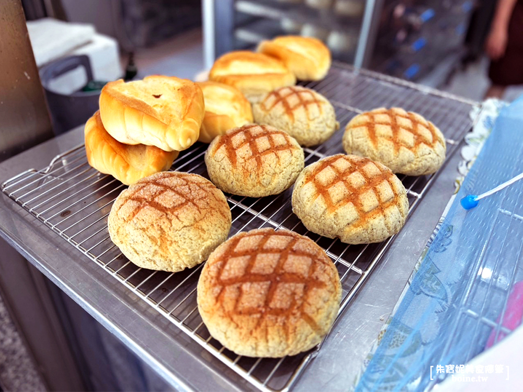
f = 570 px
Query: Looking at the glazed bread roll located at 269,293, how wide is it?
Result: About 11 centimetres
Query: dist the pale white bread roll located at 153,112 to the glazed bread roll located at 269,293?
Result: About 23 centimetres
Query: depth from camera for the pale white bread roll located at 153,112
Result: About 56 centimetres
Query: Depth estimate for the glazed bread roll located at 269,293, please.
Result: About 44 centimetres
